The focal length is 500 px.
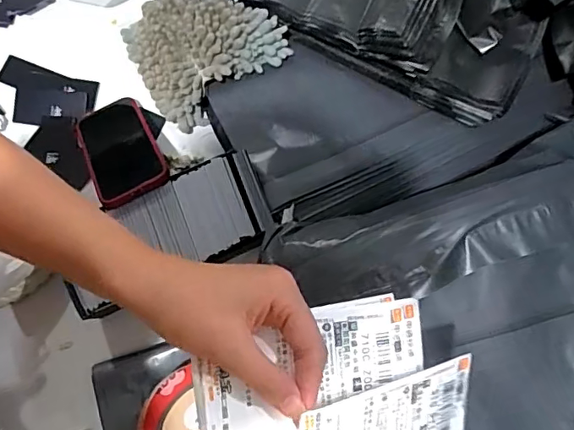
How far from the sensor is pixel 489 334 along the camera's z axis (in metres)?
0.422

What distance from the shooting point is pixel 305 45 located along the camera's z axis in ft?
1.945

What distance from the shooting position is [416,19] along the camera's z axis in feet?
1.838

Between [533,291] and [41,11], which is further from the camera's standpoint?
[41,11]

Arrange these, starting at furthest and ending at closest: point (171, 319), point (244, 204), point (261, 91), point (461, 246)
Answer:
1. point (261, 91)
2. point (244, 204)
3. point (461, 246)
4. point (171, 319)

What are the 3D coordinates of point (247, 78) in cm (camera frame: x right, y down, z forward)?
(-4.7, -15.8, 57.5)

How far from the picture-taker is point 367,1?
56.7cm

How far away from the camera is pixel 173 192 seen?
1.692ft

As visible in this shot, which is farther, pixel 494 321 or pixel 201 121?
pixel 201 121

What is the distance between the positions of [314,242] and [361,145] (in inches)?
7.12

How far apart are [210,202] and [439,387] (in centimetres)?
28.9

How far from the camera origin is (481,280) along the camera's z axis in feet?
1.369

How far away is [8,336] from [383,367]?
0.445 m

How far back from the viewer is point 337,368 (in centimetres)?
29.7

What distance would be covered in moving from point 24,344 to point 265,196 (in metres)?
0.319

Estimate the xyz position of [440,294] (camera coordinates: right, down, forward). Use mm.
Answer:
(123, 64, 417)

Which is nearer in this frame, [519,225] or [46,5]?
[519,225]

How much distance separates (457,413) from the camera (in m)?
0.342

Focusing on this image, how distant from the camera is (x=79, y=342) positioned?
55.4 centimetres

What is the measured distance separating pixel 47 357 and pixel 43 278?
0.292 ft

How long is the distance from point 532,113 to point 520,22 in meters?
0.105

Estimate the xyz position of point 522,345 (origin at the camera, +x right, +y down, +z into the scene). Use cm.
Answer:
(19.0, 10.5, 42.4)

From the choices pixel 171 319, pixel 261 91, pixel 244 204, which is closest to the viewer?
pixel 171 319
